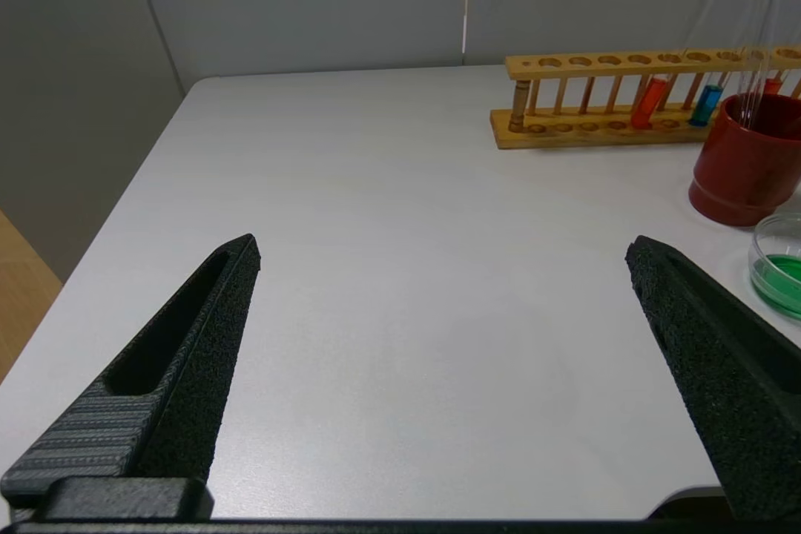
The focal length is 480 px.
Imagine arms parked at each side of the frame. Which arm, right or left, would need to stretch more to reach the blue tube?

Left

Is the blue tube lost if only the right half of the frame is kept?

No

